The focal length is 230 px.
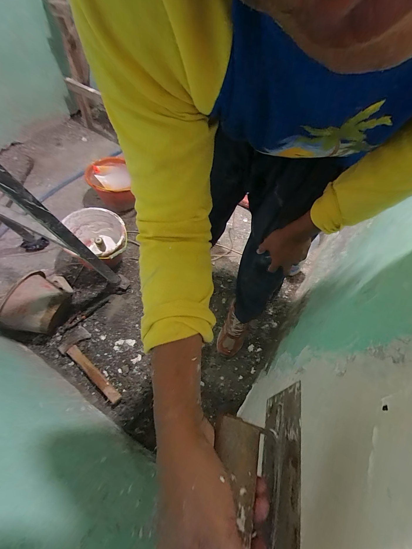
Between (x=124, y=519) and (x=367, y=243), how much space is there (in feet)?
2.561

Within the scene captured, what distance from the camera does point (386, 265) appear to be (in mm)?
433

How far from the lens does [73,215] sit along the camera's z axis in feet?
3.394

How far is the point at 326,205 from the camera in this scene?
0.424 m

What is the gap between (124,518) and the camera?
37.0 centimetres

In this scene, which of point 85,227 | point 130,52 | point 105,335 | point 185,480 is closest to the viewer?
point 130,52

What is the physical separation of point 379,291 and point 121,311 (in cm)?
97.1

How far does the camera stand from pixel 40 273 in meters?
0.938

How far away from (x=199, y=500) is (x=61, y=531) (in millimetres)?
233

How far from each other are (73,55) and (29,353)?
160.8 cm

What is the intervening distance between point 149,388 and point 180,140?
0.894m

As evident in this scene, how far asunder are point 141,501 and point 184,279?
485mm

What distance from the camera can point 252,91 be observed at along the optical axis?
18.4 cm

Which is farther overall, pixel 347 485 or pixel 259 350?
pixel 259 350

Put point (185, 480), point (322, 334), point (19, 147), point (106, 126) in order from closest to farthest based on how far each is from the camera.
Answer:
point (185, 480), point (322, 334), point (19, 147), point (106, 126)

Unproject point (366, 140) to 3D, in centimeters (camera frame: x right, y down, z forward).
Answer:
(16.9, -14.1, 24.1)

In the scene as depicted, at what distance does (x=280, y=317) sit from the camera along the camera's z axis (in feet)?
3.492

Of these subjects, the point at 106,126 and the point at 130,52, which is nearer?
the point at 130,52

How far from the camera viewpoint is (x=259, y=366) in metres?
0.950

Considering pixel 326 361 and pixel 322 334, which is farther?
pixel 322 334

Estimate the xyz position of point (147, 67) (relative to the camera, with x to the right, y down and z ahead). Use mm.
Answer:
(-42, -149, 164)

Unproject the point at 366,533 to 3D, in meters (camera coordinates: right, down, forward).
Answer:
(0.136, 0.220, 0.194)

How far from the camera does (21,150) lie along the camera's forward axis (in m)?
1.411
